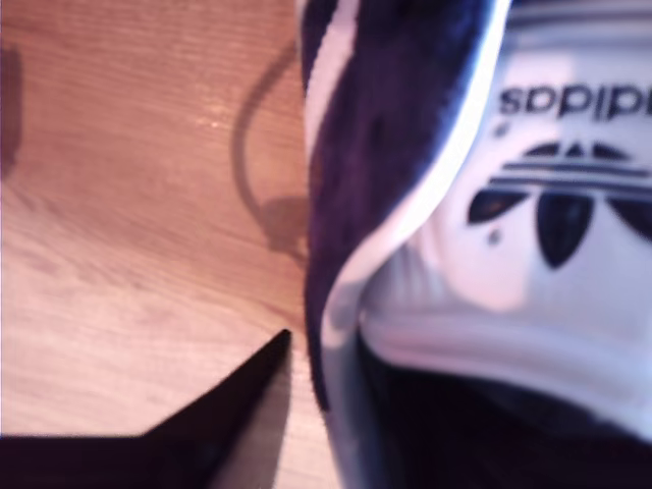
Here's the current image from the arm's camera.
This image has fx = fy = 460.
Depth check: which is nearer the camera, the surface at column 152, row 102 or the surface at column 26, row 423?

The surface at column 152, row 102.

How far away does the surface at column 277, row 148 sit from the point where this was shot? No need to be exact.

0.14 m.

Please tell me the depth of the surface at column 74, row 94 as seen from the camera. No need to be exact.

0.14 m.

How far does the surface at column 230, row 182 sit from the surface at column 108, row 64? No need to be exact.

0.05 m.

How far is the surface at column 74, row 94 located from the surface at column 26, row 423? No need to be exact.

0.16 m.

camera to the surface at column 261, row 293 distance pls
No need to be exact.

0.17 m.

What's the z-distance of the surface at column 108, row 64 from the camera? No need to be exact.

0.14 m.

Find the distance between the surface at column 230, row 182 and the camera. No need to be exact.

0.15 m.

